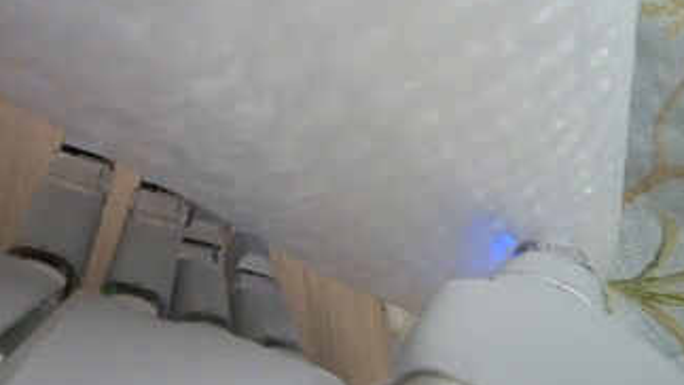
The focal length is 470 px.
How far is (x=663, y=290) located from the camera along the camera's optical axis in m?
0.435

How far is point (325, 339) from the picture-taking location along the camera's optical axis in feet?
1.247

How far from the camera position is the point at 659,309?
1.413ft

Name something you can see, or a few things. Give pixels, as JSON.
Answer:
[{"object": "roll", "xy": [191, 11]}]

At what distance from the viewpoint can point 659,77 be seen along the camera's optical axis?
18.64 inches

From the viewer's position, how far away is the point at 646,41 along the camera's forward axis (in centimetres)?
48.4

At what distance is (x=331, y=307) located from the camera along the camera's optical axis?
16.21 inches

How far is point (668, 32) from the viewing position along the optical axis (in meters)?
0.479

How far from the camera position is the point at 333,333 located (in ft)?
1.304

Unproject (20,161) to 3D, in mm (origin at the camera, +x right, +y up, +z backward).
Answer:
(-138, 13, -178)
